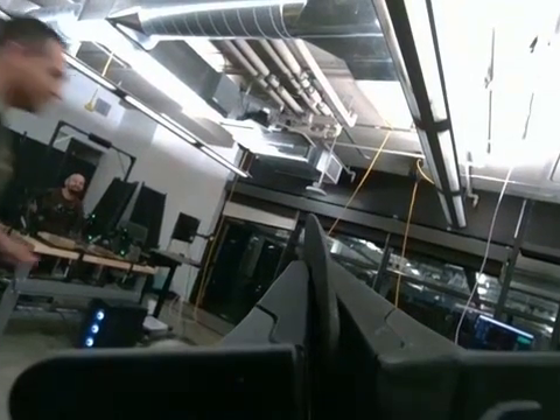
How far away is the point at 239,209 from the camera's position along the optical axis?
5.806 metres

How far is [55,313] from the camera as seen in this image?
3569mm

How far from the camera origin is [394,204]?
495.8cm

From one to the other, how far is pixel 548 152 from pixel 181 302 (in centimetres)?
475.2

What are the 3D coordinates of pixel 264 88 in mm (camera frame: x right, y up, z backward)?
(-162, 1257, -3909)

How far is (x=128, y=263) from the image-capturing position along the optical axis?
368.5 cm

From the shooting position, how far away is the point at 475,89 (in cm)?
296.0

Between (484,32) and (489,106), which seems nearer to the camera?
(484,32)

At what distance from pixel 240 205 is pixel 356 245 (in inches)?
74.17

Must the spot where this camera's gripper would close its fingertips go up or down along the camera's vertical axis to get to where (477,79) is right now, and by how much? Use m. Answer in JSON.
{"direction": "up", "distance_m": 1.009}

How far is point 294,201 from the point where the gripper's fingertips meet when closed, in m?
5.431

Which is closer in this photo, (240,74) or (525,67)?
(525,67)

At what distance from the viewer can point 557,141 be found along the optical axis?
325.7 centimetres

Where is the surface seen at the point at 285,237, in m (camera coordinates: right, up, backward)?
(0.075, -0.393, -5.401)

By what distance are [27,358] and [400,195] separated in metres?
4.312

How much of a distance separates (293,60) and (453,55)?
6.069 feet

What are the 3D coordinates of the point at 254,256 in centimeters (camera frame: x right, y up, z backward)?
(-36.2, -66.7, -546.7)

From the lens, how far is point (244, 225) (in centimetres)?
568.9

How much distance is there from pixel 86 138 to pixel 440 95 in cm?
374.1

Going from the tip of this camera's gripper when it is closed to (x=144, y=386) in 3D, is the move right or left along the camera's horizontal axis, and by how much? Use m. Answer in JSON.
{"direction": "left", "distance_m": 0.024}

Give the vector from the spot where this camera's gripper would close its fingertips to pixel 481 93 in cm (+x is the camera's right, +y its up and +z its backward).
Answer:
(160.1, 95.0, -288.9)

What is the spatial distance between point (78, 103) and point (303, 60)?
2.676m

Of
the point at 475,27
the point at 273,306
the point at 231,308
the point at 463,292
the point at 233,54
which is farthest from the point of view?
the point at 231,308

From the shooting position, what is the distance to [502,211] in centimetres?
441.9

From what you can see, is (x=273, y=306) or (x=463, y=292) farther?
(x=463, y=292)

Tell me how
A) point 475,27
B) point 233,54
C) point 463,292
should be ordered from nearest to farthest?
point 475,27 → point 233,54 → point 463,292

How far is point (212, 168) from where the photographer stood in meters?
5.494
